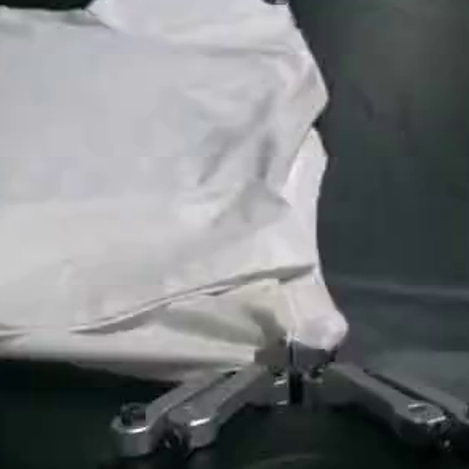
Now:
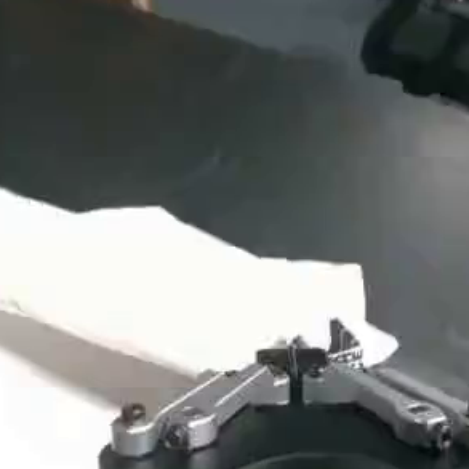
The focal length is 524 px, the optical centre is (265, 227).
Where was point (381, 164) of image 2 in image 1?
[302, 22]
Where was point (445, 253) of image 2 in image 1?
[364, 71]
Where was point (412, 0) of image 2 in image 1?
out of view
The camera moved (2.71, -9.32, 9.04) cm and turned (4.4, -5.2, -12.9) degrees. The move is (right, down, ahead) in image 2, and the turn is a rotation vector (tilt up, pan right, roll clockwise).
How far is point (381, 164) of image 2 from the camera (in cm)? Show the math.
In image 1: (302, 22)
Lens distortion: small
Corrected for the turn = (302, 22) rotated by (-4.4, 5.2, 12.9) degrees = (388, 83)
Disparity in y = 83 - 164 = -81 px
Pixels from centre = 83 - 227 = -144 px
Depth = (focal length × move down - pixels from centre × move ahead) / disparity = (524 × (-9.32) - (-144) × 9.04) / (-81) = (-4883.68 - (-1301.76)) / (-81) = -3581.92 / (-81) = 44.2 cm
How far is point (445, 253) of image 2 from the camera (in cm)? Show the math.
In image 1: (364, 71)
Lens distortion: small
Corrected for the turn = (364, 71) rotated by (-4.4, 5.2, 12.9) degrees = (440, 142)
Disparity in y = 142 - 253 = -111 px
Pixels from centre = 142 - 227 = -85 px
Depth = (focal length × move down - pixels from centre × move ahead) / disparity = (524 × (-9.32) - (-85) × 9.04) / (-111) = (-4883.68 - (-768.4)) / (-111) = -4115.28 / (-111) = 37.1 cm
